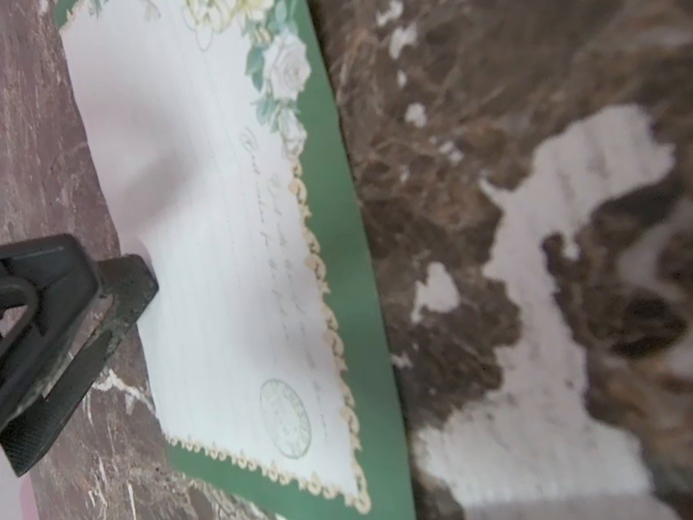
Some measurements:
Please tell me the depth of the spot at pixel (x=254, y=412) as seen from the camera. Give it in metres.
0.138m
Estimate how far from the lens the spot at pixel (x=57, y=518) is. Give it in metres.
0.352m
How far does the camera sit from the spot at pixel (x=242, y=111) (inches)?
4.6in
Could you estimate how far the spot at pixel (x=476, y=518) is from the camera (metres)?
0.095m
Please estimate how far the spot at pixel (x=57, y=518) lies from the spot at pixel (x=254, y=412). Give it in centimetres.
32.0cm
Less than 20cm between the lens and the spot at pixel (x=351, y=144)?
yes
